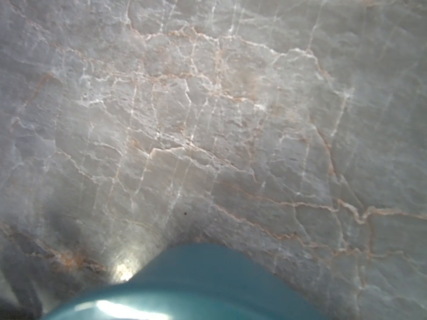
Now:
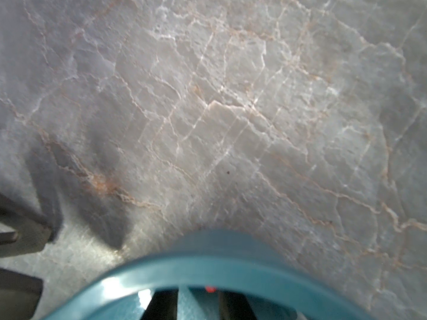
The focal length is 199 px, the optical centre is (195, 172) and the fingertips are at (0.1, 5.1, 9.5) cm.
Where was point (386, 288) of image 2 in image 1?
[368, 283]
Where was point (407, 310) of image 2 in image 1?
[394, 299]
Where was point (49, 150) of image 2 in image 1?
[13, 242]
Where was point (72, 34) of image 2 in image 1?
[8, 124]
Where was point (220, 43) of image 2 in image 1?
[145, 93]
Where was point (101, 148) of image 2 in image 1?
[61, 224]
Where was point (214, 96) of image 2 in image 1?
[152, 144]
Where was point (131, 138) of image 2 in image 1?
[87, 207]
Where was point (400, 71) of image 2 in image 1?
[316, 70]
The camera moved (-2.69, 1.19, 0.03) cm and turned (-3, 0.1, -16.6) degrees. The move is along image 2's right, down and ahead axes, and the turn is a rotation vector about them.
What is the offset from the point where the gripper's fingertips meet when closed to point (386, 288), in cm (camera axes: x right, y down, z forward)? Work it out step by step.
Same point in image 1: (368, 283)
Lens distortion: small
With the camera's turn undone = (368, 283) rotated by (3, -0.1, 16.6) degrees = (326, 312)
Shift in x = 326 - 386 = -60 px
Pixels from centre = 326 - 195 = 131 px
Depth = (focal length * move right - pixels from centre * move ahead) / shift = (199 * (-2.69) - 131 * 0.03) / (-60) = (-535.31 - 3.93) / (-60) = -539.24 / (-60) = 9.0 cm
Right of the camera ~ 8.6 cm
Down from the camera ~ 4.9 cm
From the fingertips = (right, down, depth) - fingertips = (8.6, 4.9, 9.0) - (0.1, 5.1, 9.5) = (8.5, -0.2, -0.5) cm
If I closed now, would that point be between the fingertips? no
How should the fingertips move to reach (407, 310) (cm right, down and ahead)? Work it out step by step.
Same point in image 1: (394, 299)
Lens distortion: small
With the camera's turn undone = (394, 299) rotated by (3, -0.1, 16.6) degrees = (345, 333)
Shift in x = 345 - 407 = -62 px
Pixels from centre = 345 - 195 = 150 px
Depth = (focal length * move right - pixels from centre * move ahead) / shift = (199 * (-2.69) - 150 * 0.03) / (-62) = (-535.31 - 4.5) / (-62) = -539.81 / (-62) = 8.7 cm
Right of the camera ~ 9.3 cm
Down from the camera ~ 5.7 cm
From the fingertips = (right, down, depth) - fingertips = (9.3, 5.7, 8.7) - (0.1, 5.1, 9.5) = (9.2, 0.6, -0.8) cm
If I closed now, would that point be between the fingertips? no
